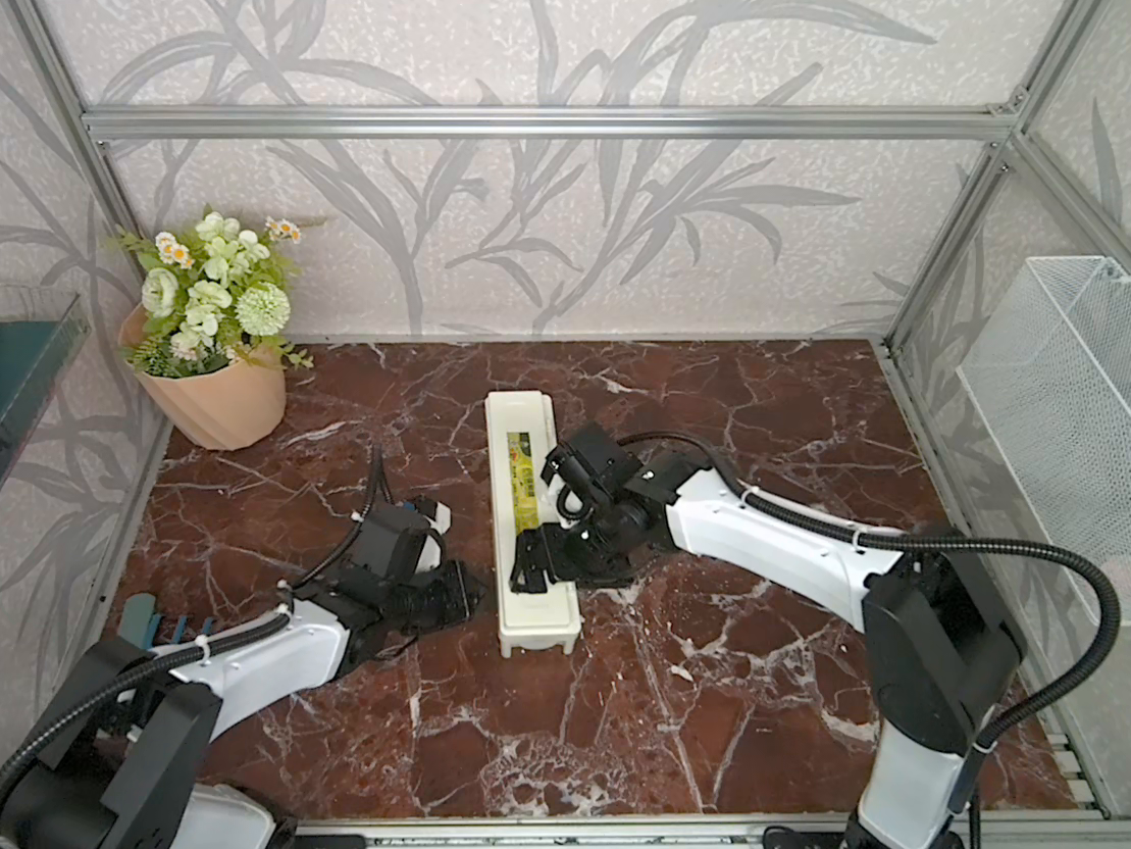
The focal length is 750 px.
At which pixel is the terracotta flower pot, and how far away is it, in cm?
(241, 403), 97.0 cm
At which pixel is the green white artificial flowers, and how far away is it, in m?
(213, 299), 0.880 m
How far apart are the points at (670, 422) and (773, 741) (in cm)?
45.8
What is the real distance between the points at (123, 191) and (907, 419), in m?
1.190
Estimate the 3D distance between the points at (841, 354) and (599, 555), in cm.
69.0
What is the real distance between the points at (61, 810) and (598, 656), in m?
0.598
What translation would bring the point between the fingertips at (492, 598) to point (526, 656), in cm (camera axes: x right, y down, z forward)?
4.1, 7.4, 1.6
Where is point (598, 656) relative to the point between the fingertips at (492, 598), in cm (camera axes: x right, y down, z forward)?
12.7, 7.3, 1.3
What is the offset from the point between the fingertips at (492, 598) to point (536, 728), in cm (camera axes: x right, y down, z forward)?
5.2, 13.6, -4.0
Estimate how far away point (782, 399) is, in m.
1.168
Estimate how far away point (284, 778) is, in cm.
81.4
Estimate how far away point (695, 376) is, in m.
1.195
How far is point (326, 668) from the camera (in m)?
0.623
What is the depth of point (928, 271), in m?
1.147
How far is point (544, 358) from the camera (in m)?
1.216
